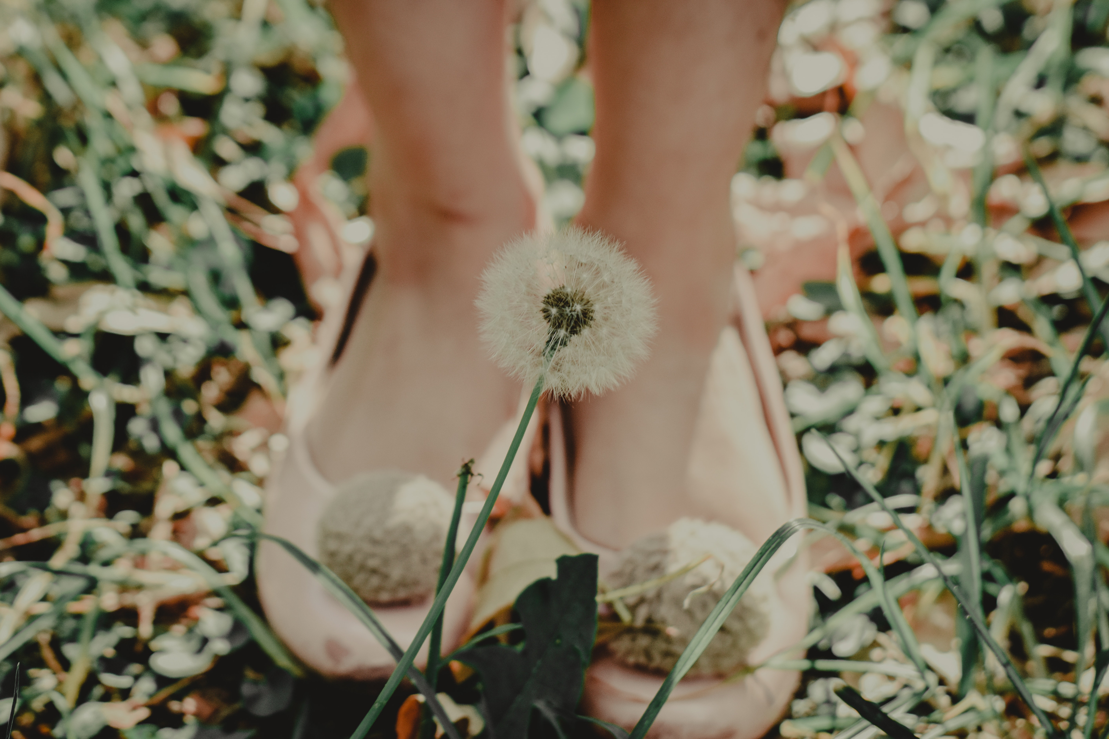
The distance separating the pink ballet flat at (302, 519) and the surface at (431, 22) is roughly 187 mm.
As the crow flies, the white fluffy seed at (577, 278) to the surface at (673, 219) is 127 mm.
Looking at the white fluffy seed at (577, 278) and the pink ballet flat at (302, 519), the one further back is the pink ballet flat.
